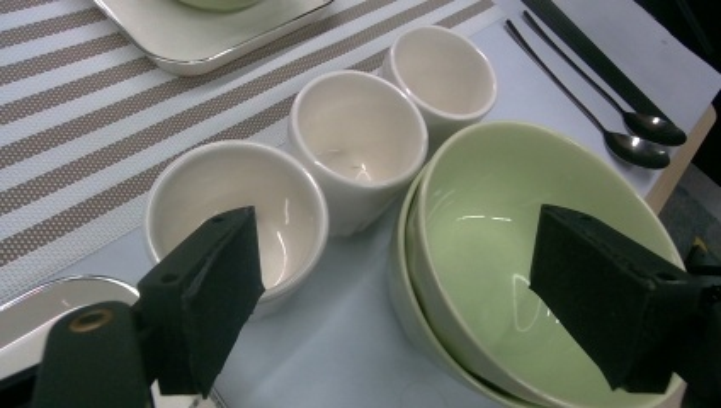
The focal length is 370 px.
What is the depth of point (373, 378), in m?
0.187
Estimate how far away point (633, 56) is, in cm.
38.3
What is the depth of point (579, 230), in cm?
8.1
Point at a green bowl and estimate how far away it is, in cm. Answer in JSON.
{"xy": [509, 165], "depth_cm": 19.0}
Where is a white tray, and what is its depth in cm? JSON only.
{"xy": [191, 38], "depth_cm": 23.3}
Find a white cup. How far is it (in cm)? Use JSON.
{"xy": [356, 128], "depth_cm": 20.5}
